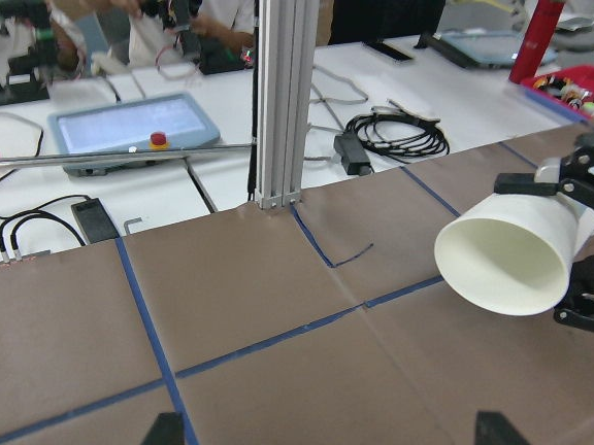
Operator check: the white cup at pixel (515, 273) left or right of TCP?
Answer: right
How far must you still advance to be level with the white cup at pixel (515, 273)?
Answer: 30.6 cm
